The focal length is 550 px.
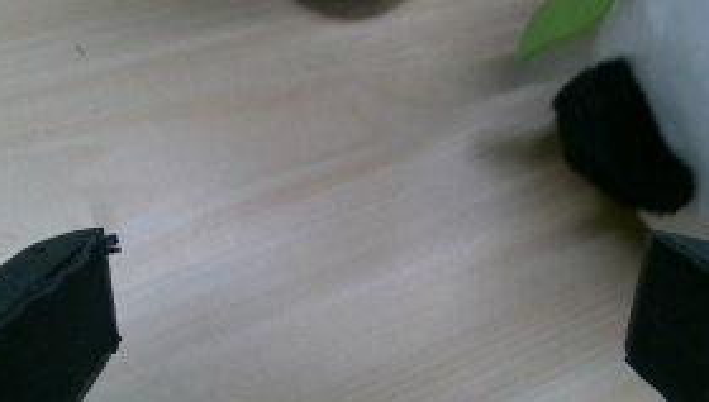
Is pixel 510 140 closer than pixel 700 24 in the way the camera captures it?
No

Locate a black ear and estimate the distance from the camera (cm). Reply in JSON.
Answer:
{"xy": [621, 140], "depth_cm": 13.2}

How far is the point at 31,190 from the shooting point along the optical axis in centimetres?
15.7

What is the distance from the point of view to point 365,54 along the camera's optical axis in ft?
0.656

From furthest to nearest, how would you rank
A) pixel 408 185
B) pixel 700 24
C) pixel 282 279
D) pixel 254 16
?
1. pixel 254 16
2. pixel 408 185
3. pixel 282 279
4. pixel 700 24

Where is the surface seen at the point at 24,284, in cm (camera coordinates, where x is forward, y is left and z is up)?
(6.7, 4.2, -1.1)

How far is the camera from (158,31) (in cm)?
19.5

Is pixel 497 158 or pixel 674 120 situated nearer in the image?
pixel 674 120

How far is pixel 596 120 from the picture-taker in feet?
0.442

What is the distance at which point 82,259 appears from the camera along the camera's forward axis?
0.076 metres

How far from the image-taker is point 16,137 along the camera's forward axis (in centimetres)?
16.6

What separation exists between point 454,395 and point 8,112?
161 mm

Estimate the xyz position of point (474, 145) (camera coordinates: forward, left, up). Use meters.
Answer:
(0.184, -0.039, 0.018)

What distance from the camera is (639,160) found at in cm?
13.0

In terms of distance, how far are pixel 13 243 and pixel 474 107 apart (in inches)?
5.92

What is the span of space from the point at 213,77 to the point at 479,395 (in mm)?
131

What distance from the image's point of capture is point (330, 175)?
17.2cm
